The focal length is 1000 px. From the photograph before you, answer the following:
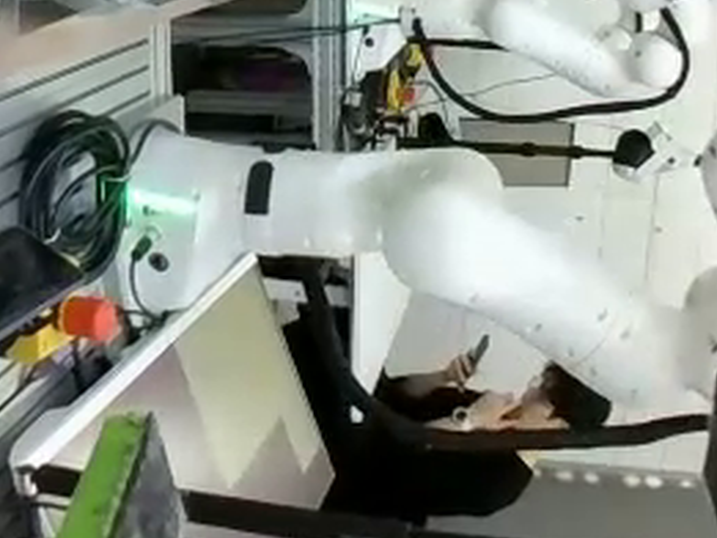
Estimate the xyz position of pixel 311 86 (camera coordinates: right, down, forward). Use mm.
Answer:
(-96, -381, 2055)

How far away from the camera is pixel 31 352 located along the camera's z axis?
0.81 metres

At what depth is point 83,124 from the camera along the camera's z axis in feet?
2.88

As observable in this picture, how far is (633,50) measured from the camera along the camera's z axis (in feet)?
6.50

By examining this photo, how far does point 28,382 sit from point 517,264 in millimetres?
465

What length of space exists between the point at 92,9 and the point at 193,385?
69.6 centimetres

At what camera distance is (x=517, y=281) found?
925 millimetres

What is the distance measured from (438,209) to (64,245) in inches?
13.72

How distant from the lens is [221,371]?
118.1 cm

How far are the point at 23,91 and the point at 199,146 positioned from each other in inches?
9.80

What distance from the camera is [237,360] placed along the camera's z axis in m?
1.22

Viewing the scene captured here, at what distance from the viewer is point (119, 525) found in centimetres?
11.4

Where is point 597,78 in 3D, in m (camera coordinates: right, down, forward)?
(0.503, -0.388, 2.011)

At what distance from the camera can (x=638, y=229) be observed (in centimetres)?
375.7

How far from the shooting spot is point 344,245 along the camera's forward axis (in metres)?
1.01

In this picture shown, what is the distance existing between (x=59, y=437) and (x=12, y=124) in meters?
0.28

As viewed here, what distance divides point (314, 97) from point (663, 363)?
1.27 meters

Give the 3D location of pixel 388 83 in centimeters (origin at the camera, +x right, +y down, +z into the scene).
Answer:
(7.3, -42.6, 227.0)
